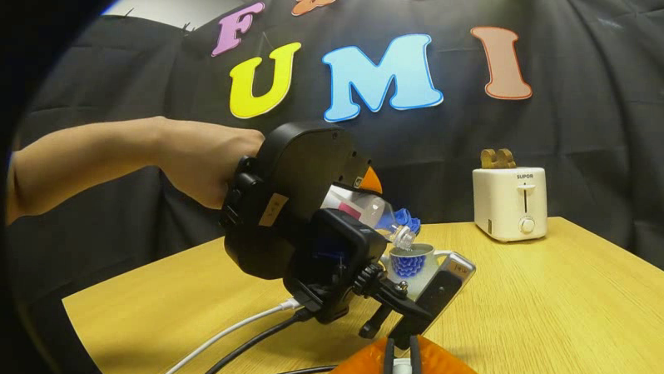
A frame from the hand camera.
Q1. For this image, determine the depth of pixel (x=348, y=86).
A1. 76.0 centimetres.

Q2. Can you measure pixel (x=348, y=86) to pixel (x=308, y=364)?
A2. 77.6 centimetres.

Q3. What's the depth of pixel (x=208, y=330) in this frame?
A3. 26.8 centimetres.

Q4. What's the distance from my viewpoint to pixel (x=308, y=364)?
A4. 19.2 centimetres.

